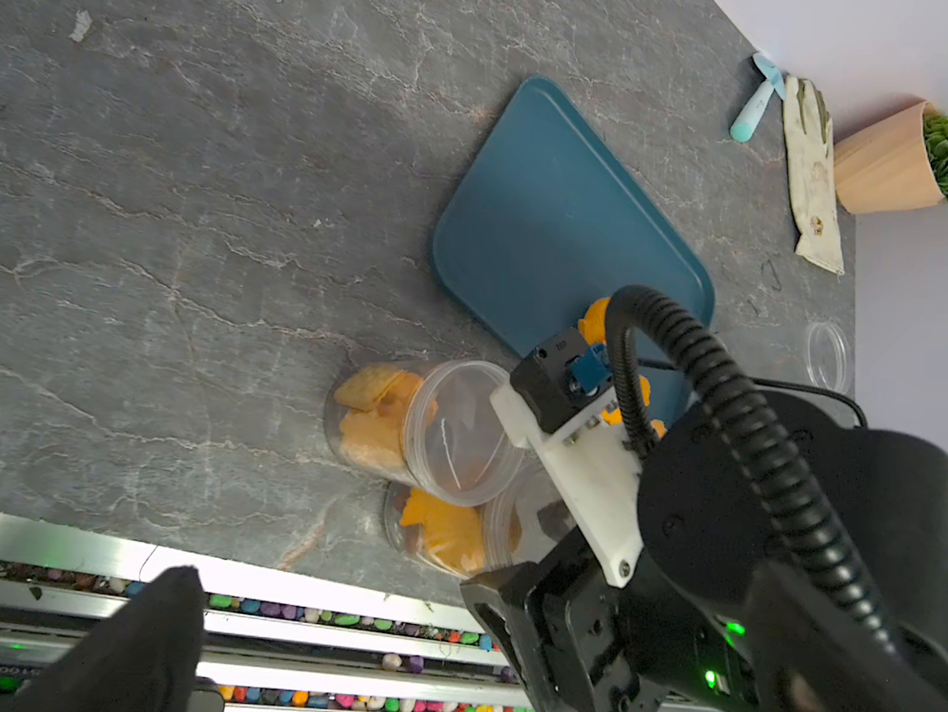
Side offset from my fingertips to the blue tray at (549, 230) in cm? 7.6 right
What's the range from the camera to the blue tray in cm? Digits only. 46.9
